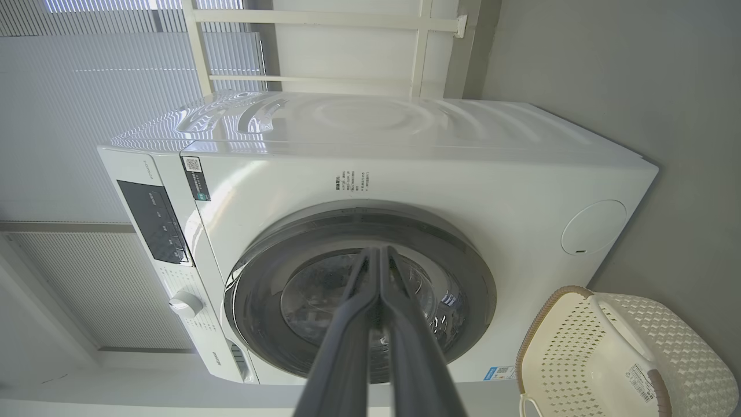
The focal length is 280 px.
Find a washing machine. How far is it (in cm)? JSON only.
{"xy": [271, 181], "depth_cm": 36.8}
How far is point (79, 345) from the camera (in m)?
1.469
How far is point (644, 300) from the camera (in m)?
0.363
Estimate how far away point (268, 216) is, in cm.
39.8
